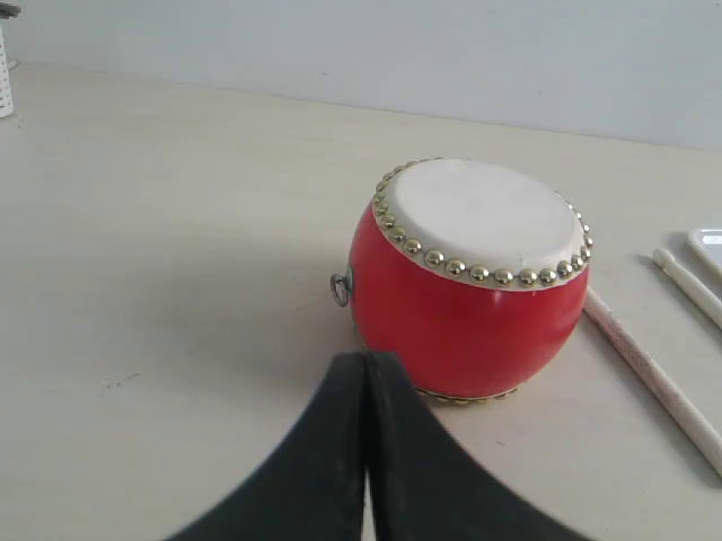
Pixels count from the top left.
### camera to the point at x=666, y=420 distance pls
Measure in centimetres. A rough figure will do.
34 centimetres

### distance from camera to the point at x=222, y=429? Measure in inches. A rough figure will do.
12 inches

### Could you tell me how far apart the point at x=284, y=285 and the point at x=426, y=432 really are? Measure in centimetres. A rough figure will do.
32 centimetres

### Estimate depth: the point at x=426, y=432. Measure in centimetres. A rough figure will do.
8 centimetres

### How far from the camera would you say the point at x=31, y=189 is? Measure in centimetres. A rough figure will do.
45 centimetres

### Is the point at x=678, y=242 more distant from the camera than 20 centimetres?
Yes

